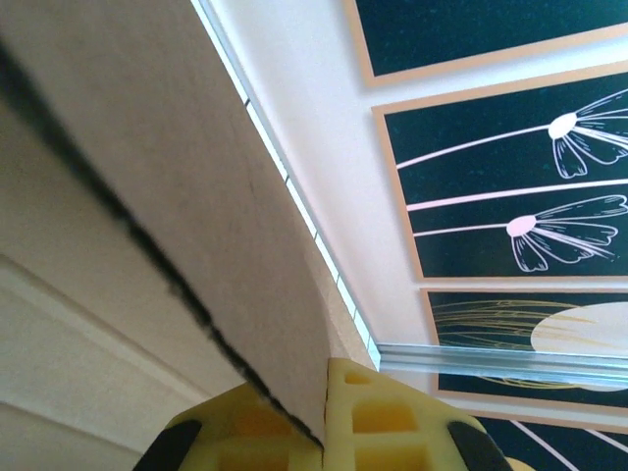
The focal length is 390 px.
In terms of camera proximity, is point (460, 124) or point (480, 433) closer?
point (480, 433)

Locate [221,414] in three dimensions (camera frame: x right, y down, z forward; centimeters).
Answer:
(-1.6, 3.0, 6.6)

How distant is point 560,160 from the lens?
39.9cm

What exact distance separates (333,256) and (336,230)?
65 mm

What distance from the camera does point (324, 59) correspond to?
1.200ft

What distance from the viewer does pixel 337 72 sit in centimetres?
37.4

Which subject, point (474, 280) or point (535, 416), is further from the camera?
point (535, 416)

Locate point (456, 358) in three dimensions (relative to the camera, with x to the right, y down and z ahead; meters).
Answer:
(0.294, 0.246, 0.785)

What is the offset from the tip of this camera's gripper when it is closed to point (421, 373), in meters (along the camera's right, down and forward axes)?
(0.227, 0.250, 0.716)

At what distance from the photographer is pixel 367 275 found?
643 mm

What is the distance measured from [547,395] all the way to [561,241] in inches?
14.86

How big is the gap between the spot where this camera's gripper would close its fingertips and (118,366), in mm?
153

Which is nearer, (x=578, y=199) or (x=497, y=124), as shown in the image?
(x=497, y=124)

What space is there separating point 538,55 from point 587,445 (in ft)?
2.153

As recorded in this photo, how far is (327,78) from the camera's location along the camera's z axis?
0.381 metres

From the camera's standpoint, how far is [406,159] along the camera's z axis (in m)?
0.442

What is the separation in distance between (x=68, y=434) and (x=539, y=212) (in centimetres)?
49.3

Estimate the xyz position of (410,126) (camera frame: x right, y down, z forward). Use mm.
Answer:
(103, -117, 406)

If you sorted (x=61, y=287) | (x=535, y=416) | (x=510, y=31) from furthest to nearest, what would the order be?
1. (x=535, y=416)
2. (x=510, y=31)
3. (x=61, y=287)

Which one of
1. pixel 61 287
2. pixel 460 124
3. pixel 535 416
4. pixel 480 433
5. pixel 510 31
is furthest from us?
pixel 535 416

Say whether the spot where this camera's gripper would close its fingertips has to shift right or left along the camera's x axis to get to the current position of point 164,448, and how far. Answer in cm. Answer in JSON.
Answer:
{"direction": "left", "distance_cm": 2.3}

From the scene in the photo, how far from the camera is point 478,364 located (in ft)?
2.520

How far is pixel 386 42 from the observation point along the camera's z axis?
1.127 feet

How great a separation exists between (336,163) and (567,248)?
0.321 m

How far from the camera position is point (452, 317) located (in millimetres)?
697

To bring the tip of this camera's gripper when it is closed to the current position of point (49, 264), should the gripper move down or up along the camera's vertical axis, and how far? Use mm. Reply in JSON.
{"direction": "up", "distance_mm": 23}

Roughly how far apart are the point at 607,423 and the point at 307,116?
2.352 feet
